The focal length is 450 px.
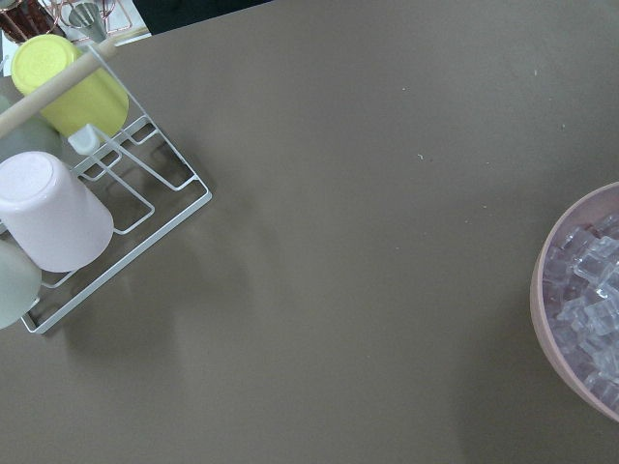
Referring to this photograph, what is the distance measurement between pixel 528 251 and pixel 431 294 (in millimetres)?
104

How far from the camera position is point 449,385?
1.342 ft

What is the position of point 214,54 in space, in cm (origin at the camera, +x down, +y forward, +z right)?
(-21.9, 54.7, -11.6)

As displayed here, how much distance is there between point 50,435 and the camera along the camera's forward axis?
42.6 cm

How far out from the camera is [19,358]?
0.452 metres

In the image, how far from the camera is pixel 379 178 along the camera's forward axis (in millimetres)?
478

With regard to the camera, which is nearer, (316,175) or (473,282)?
(473,282)

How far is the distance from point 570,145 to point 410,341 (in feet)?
0.877

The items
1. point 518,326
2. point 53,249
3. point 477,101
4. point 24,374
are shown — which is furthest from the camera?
point 477,101

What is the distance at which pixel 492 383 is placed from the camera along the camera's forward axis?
406 millimetres

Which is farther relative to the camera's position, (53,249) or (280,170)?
(280,170)

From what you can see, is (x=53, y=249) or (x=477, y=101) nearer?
(x=53, y=249)

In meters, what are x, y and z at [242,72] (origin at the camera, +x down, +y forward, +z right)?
(-0.194, 0.535, -0.081)

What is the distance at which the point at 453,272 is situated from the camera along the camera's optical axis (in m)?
0.440

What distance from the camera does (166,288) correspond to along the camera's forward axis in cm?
46.1

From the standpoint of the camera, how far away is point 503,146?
18.76 inches

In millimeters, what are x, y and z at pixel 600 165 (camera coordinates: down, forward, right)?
(-71, 460, 298)

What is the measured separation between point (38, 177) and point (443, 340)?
14.42 inches

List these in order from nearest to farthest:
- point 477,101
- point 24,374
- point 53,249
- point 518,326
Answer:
1. point 53,249
2. point 518,326
3. point 24,374
4. point 477,101

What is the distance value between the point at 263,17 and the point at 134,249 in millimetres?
323

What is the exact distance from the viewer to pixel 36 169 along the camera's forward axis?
0.334 m

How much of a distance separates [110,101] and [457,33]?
39.0cm

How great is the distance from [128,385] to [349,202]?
28.4 centimetres
